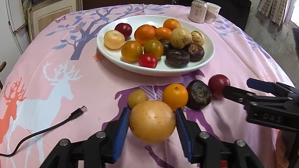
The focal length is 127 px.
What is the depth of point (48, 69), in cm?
20.0
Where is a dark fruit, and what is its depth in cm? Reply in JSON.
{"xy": [199, 94], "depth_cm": 17.4}
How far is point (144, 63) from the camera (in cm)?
19.5
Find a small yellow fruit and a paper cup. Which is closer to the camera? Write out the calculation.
Small yellow fruit: at (137, 98), depth ~ 15.9 cm
Paper cup: at (212, 13), depth ~ 42.3 cm
Compare the depths: 15.9 < 42.3
Closer: small yellow fruit
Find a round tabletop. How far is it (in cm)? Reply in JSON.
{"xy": [50, 72], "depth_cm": 19.8}
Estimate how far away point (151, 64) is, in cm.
19.6
